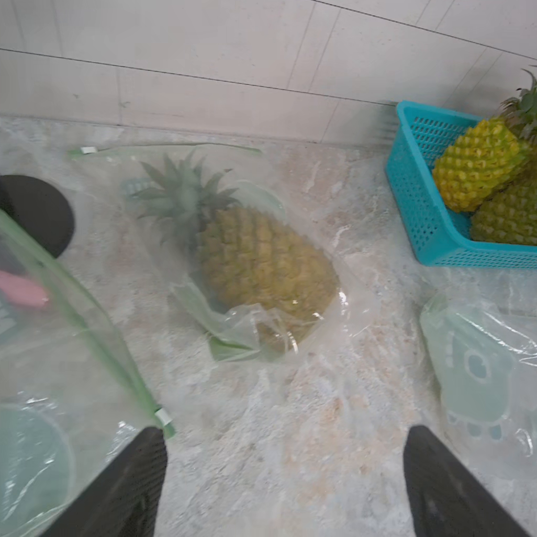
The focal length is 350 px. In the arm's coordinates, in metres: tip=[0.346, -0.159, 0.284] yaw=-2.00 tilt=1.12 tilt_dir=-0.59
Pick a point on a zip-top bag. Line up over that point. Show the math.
Zip-top bag: pixel (277, 331)
Spot straight below the gripper: (190, 488)
Offset right in the image ≈ 0.045 m
Offset up in the image ≈ 0.098 m
Image right, in the arm's axes = (cos(yaw), sin(yaw)) = (cos(-2.00), sin(-2.00)) = (-0.416, -0.909)
Image up, in the arm's axes = (-sin(yaw), cos(yaw)) = (0.909, -0.416)
Move = offset right × image right + offset up × image up = 0.045 × (-0.416, -0.909) + 0.098 × (0.909, -0.416) = (0.070, -0.082) m
New position = tip + move = (0.346, -0.159) + (0.070, -0.082) = (0.416, -0.241) m
Distance to move = √(0.070² + (-0.082)²) = 0.108 m
Lined up before moving (within 0.02 m)? 0.108 ≥ 0.02, so no
